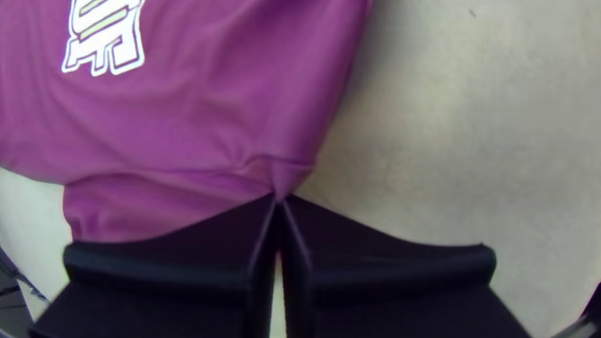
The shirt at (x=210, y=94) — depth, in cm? 13.0 cm.
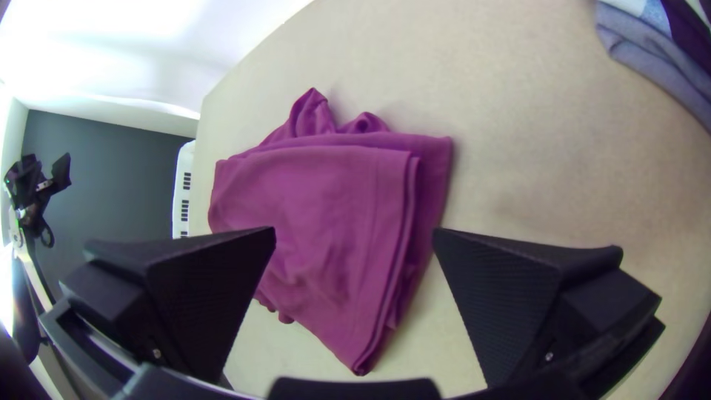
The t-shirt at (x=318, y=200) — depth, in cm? 16.7 cm.
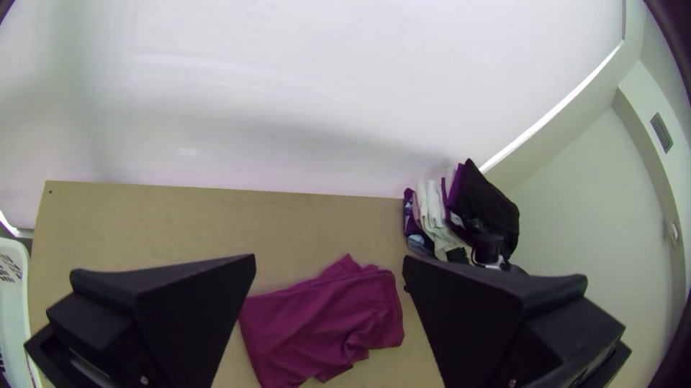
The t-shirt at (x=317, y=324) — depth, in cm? 38.8 cm.
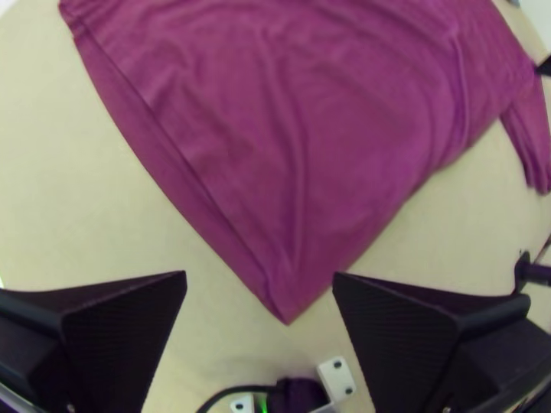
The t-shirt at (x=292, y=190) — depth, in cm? 20.7 cm.
